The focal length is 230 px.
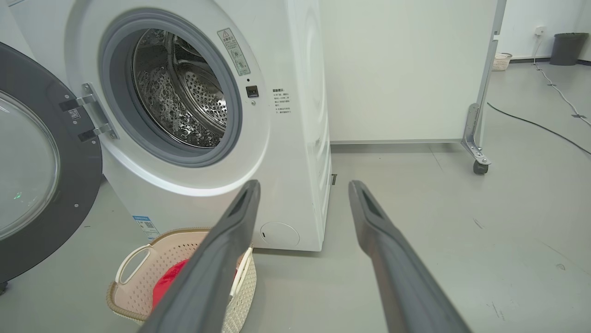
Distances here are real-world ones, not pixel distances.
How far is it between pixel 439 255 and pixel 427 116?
625 millimetres

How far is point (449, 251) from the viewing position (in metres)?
0.62

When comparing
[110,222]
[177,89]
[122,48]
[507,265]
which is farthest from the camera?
[110,222]

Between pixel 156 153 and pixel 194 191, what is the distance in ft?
0.44

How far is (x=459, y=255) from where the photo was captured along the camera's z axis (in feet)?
1.98

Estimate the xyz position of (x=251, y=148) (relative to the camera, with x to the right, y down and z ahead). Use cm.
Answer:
(-9.4, -7.6, 51.5)

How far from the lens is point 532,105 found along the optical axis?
4.645ft

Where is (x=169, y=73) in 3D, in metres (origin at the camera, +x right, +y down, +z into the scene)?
(-0.452, -0.396, 0.822)

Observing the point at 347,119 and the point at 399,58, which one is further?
the point at 347,119

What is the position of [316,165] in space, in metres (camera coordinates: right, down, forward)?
(0.063, -0.042, 0.592)

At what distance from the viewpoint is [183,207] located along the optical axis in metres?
0.65

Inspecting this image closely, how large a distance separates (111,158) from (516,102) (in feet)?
7.47

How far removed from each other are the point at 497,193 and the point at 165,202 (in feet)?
3.65

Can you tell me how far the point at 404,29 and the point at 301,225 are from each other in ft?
2.67

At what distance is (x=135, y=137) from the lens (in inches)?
22.45

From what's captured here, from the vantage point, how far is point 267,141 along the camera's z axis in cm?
47.7

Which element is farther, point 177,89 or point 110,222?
point 110,222

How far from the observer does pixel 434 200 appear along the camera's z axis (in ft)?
2.62

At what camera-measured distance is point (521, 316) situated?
1.476 feet

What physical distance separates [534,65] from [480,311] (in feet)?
10.62

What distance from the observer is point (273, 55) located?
1.281 ft

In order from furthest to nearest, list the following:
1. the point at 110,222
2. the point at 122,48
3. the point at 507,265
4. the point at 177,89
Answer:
the point at 110,222 → the point at 177,89 → the point at 507,265 → the point at 122,48
